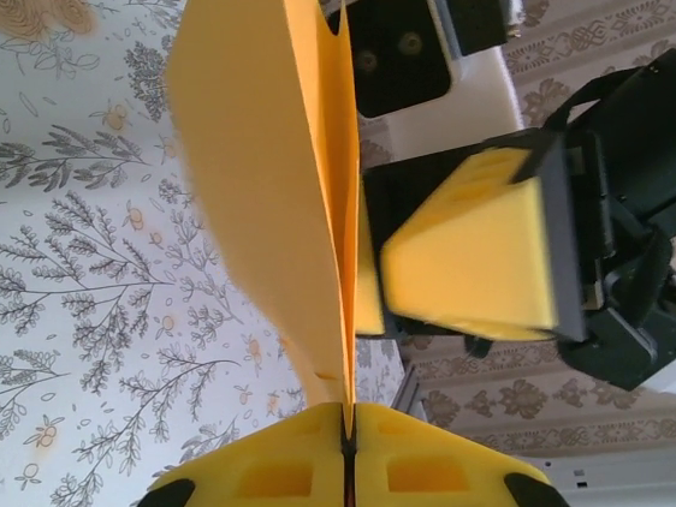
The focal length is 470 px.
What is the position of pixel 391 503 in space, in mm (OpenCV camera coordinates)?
(7, 31, 57)

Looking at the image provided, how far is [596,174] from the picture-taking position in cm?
14.9

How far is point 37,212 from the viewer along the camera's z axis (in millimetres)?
229

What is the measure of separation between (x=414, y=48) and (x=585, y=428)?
2.248 feet

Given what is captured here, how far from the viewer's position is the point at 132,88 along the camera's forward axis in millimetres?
312

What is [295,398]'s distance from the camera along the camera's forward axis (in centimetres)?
41.2

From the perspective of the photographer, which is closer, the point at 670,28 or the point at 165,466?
the point at 165,466

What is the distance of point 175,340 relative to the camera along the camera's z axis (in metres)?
0.295

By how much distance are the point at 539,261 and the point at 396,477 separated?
5.6 cm

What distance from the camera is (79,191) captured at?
25.5 cm

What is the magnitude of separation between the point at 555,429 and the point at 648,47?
1.747ft

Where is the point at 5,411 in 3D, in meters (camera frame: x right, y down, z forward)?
(-0.140, 0.066, 0.195)

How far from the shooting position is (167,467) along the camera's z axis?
0.872 feet

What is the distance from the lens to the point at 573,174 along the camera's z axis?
15.3 cm

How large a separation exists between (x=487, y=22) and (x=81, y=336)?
231 millimetres

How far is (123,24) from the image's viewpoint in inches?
12.49

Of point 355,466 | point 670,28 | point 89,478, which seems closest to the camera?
point 355,466

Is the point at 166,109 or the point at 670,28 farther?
the point at 670,28

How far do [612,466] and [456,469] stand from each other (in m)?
0.411

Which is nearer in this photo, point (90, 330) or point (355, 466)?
point (355, 466)

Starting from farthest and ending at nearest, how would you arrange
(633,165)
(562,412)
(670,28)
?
1. (562,412)
2. (670,28)
3. (633,165)

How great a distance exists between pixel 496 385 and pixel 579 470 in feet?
1.065

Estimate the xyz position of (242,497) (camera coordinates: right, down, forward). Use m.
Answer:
(-0.013, 0.033, 0.063)
